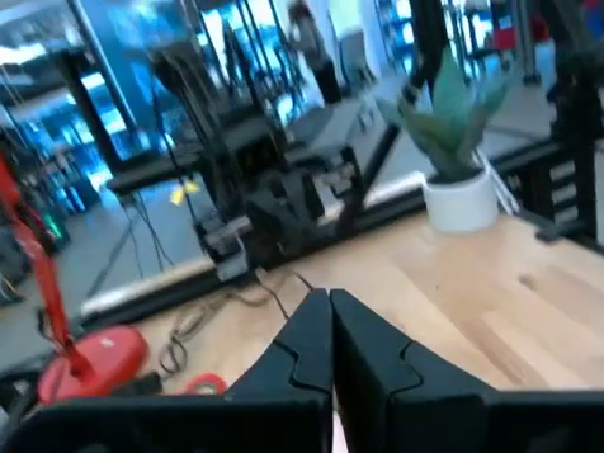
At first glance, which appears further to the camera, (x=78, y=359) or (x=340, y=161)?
(x=78, y=359)

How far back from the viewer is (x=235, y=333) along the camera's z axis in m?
0.562

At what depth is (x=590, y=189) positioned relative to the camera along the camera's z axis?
0.749m

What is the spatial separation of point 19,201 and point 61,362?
0.981ft

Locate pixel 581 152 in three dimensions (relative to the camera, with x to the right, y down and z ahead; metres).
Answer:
(0.489, -0.129, 0.733)

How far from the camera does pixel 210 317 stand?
24.33 inches

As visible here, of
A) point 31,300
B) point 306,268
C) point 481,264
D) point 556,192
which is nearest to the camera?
point 481,264

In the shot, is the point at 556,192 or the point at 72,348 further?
the point at 556,192

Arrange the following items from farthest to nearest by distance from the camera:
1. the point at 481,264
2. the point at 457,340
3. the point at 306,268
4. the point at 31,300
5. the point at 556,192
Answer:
the point at 31,300 > the point at 556,192 > the point at 306,268 > the point at 481,264 > the point at 457,340

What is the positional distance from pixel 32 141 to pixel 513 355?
540.7 centimetres

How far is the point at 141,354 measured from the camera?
0.563 m

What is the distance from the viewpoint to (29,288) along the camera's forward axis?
3.835 m

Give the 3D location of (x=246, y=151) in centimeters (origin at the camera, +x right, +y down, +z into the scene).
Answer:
(-5.6, -7.5, 41.2)

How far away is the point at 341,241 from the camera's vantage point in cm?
70.6

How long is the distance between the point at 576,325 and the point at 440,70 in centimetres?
41.7

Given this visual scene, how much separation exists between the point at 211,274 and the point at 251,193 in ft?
1.122

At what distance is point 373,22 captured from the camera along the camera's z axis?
4574mm

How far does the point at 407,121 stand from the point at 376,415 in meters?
0.563

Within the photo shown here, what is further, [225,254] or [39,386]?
[39,386]

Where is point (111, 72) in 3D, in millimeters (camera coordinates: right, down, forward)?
(-526, -422, 1110)

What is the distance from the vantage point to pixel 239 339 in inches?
21.52

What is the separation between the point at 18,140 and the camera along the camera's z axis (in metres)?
4.506

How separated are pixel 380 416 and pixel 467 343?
394mm
